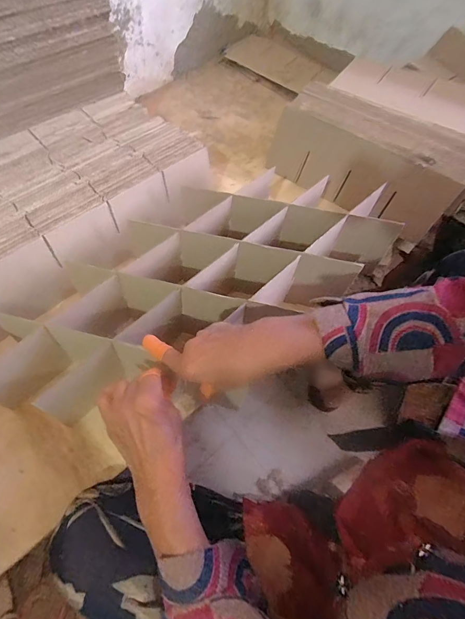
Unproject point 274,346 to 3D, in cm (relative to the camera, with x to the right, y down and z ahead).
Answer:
(3.6, 3.3, 34.2)

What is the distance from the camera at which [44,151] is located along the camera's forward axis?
0.55 m

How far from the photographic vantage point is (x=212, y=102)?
34.62 inches

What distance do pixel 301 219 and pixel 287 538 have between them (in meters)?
0.43

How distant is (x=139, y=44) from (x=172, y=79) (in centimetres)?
16.0

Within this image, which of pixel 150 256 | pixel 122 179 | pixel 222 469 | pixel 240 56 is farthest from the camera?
pixel 240 56

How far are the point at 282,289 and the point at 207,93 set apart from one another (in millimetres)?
692

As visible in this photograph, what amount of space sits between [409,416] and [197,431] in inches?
18.16

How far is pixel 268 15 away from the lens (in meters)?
0.96

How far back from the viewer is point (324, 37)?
0.96m

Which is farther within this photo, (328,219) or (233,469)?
(233,469)

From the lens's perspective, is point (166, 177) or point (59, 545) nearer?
point (59, 545)

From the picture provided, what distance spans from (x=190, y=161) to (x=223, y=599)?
0.59 m

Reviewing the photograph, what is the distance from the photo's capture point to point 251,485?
797 mm

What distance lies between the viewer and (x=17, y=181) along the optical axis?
0.51 meters

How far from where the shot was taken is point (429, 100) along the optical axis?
26.65 inches

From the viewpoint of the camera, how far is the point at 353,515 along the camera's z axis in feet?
1.09

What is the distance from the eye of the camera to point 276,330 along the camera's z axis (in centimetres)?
34.2

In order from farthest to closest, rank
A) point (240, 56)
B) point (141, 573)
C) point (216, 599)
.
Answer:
point (240, 56) → point (141, 573) → point (216, 599)

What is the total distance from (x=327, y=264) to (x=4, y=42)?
62.2 cm

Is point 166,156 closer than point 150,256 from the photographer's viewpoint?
No

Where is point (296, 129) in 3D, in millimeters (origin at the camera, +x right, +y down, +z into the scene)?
(121, -363, 666)

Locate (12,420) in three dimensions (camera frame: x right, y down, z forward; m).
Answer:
(-0.319, 0.157, 0.461)
